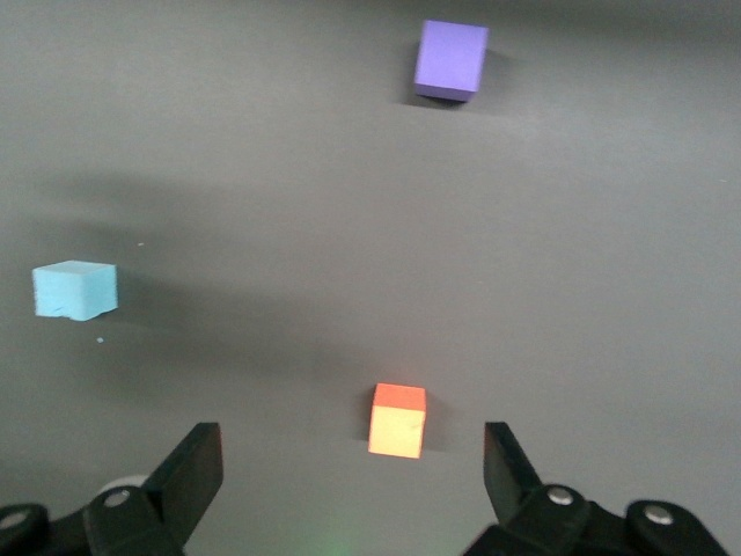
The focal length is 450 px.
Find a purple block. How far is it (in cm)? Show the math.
Position in the image: (452, 46)
Edge pixels: (418, 56), (482, 65)
Span in the image = √((482 − 418)² + (65 − 56)²) = 65 px
Physical span ≈ 6.4 cm
Depth = focal length × physical span ÷ span in the image = 450 × 6.4 ÷ 65 = 44.3 cm
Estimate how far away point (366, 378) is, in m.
0.577
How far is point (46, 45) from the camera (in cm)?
52.6
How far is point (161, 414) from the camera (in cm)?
61.3
